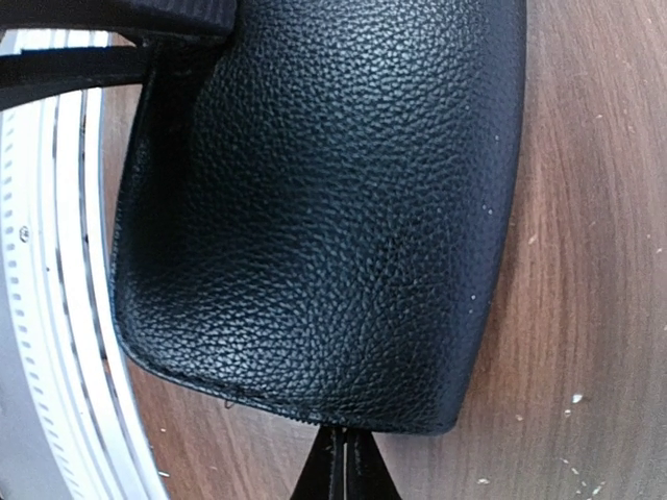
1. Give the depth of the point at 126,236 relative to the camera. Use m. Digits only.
0.087
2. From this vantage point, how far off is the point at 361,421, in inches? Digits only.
3.2
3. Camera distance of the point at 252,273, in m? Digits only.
0.083
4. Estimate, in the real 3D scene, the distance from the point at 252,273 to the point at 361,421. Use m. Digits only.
0.045
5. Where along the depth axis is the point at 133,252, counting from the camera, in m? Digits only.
0.088
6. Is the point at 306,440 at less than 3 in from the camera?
No
